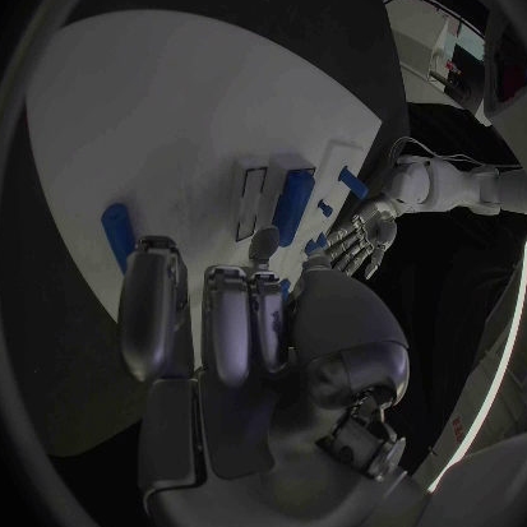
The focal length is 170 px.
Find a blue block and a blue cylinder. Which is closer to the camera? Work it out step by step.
Blue block: pixel (299, 185), depth: about 12.9 cm
Blue cylinder: pixel (346, 176), depth: about 20.5 cm
Depths: 12.9 < 20.5
Closer: blue block
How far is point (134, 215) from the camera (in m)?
0.069
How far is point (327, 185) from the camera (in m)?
0.209
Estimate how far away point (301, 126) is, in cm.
12.2
